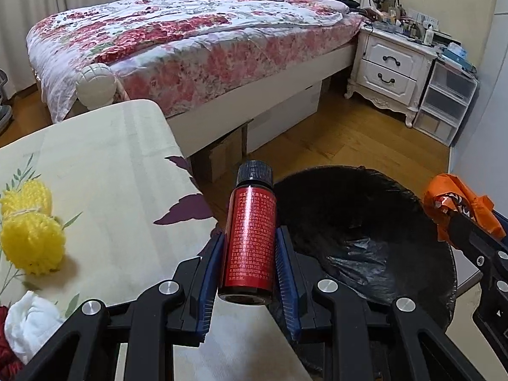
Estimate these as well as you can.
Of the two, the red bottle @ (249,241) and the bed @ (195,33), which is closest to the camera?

the red bottle

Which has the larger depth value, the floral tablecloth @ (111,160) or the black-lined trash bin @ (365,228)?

the black-lined trash bin

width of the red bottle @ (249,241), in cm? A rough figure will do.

2cm

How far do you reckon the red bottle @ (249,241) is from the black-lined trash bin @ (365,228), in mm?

328mm

